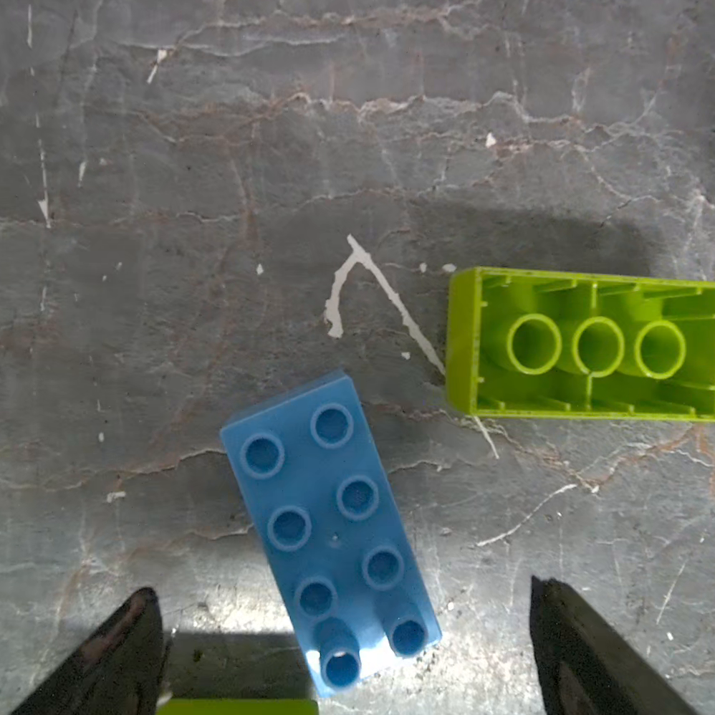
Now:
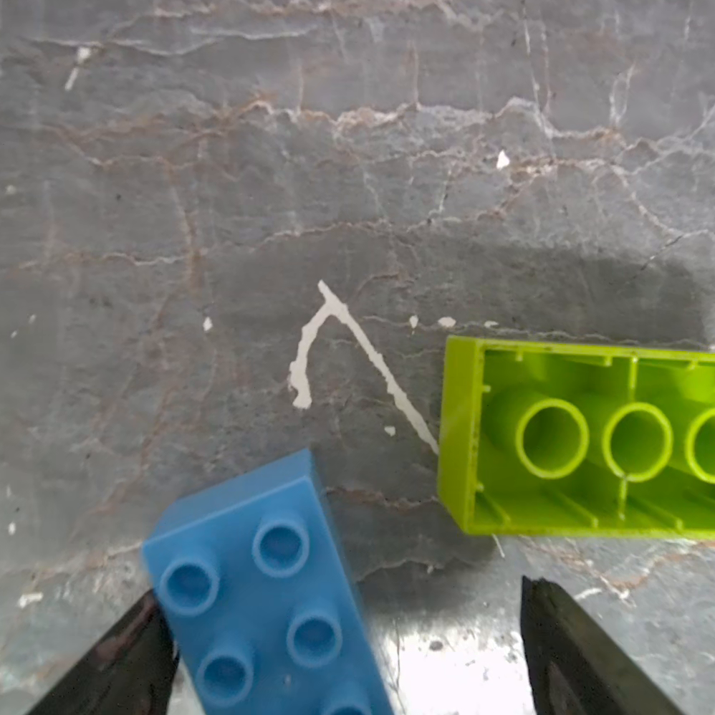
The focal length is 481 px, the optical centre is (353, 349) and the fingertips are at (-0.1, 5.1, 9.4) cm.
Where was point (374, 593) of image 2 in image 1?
[395, 487]
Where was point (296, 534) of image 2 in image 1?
[343, 414]
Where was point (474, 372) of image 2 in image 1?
[475, 291]
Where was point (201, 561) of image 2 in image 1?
[271, 436]
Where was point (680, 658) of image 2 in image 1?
[641, 542]
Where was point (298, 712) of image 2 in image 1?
[343, 562]
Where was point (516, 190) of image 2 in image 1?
[501, 164]
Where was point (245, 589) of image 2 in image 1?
[303, 461]
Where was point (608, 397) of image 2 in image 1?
[575, 316]
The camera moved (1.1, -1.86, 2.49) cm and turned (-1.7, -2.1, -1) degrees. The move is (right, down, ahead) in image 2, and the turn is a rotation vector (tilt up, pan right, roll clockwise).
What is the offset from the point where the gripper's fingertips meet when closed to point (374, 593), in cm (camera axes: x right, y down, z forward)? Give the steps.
In image 1: (395, 487)
Lens distortion: small
With the camera's turn undone = (395, 487) rotated by (1.7, 2.1, 1) degrees = (410, 473)
Disparity in y = 473 - 593 = -120 px
Pixels from centre = 473 - 349 = 124 px
Depth = (focal length × move down - pixels from centre × move ahead) / disparity = (481 × (-1.86) - 124 × 2.49) / (-120) = (-894.66 - 308.76) / (-120) = -1203.42 / (-120) = 10.0 cm
Right of the camera ≈ 0.4 cm
Down from the camera ≈ 4.7 cm
From the fingertips = (right, down, depth) - fingertips = (0.4, 4.7, 10.0) - (-0.1, 5.1, 9.4) = (0.5, -0.4, 0.6) cm
Between the fingers? maybe
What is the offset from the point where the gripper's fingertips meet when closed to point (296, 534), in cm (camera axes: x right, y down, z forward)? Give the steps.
In image 1: (343, 414)
Lens distortion: small
With the camera's turn undone = (343, 414) rotated by (1.7, 2.1, 1) degrees = (360, 399)
Disparity in y = 399 - 534 = -135 px
Pixels from centre = 399 - 349 = 50 px
Depth = (focal length × move down - pixels from centre × move ahead) / disparity = (481 × (-1.86) - 50 × 2.49) / (-135) = (-894.66 - 124.5) / (-135) = -1019.16 / (-135) = 7.5 cm
Right of the camera ≈ -0.9 cm
Down from the camera ≈ 2.7 cm
From the fingertips = (right, down, depth) - fingertips = (-0.9, 2.7, 7.5) - (-0.1, 5.1, 9.4) = (-0.8, -2.4, -1.9) cm
Between the fingers? no
